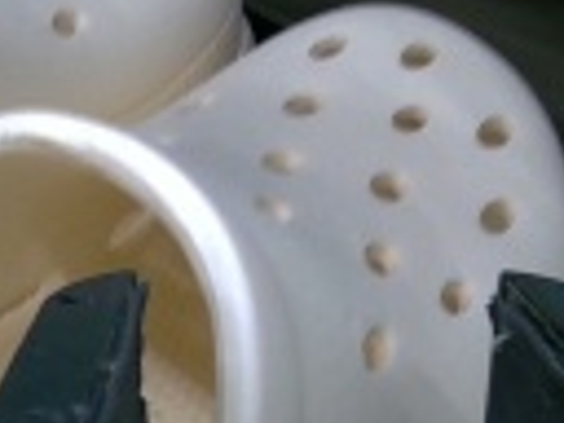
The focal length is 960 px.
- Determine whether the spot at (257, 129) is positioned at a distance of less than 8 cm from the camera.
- no
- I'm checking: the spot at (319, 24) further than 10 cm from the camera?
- yes
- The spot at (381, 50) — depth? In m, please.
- around 0.199 m
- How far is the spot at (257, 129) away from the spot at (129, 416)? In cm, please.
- around 9.9 cm
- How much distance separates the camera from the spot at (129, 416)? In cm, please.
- around 8.4 cm
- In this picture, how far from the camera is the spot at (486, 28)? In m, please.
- around 0.331 m
